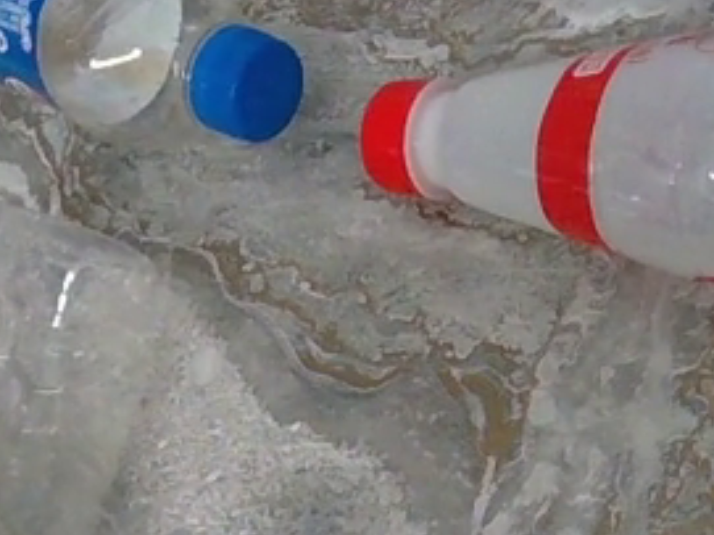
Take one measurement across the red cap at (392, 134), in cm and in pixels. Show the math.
Real span ≈ 2.7 cm
Endpoints: (388, 190), (396, 82)
Apparent span = √((396 − 388)² + (190 − 82)²) = 108 px
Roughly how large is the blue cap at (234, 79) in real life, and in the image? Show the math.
Real span ≈ 3.2 cm
Endpoints: (190, 65), (298, 101)
Apparent span = √((298 − 190)² + (101 − 65)²) = 114 px
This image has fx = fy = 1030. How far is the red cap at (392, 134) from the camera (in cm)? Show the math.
Distance = focal length × real span ÷ apparent span = 1030 × 2.7 ÷ 108 = 25.8 cm
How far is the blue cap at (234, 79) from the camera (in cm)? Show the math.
Distance = focal length × real span ÷ apparent span = 1030 × 3.2 ÷ 114 = 28.9 cm
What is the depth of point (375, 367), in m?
0.278
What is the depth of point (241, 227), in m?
0.318
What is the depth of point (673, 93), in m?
0.199
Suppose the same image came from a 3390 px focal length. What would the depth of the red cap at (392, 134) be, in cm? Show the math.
Distance = focal length × real span ÷ apparent span = 3390 × 2.7 ÷ 108 = 84.8 cm
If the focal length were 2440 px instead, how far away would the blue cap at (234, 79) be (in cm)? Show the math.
Distance = focal length × real span ÷ apparent span = 2440 × 3.2 ÷ 114 = 68.5 cm
